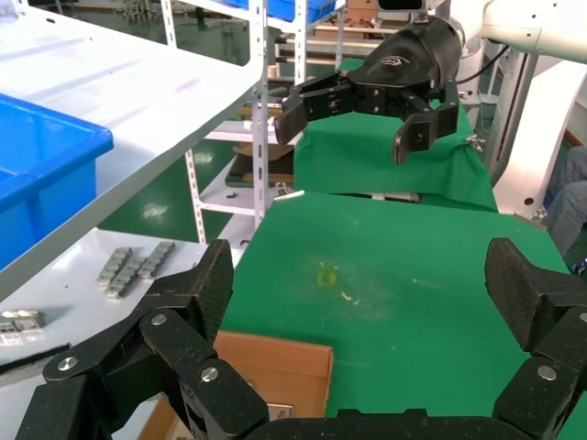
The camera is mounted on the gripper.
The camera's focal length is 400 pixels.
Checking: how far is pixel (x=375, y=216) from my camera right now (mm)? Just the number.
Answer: 876
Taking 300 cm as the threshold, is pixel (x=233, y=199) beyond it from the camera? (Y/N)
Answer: N
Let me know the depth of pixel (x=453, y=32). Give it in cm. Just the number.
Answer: 41.6
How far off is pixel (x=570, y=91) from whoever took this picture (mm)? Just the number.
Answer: 1592
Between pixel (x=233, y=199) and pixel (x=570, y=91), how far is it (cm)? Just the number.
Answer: 157.7
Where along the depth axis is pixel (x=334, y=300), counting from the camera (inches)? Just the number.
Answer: 26.1
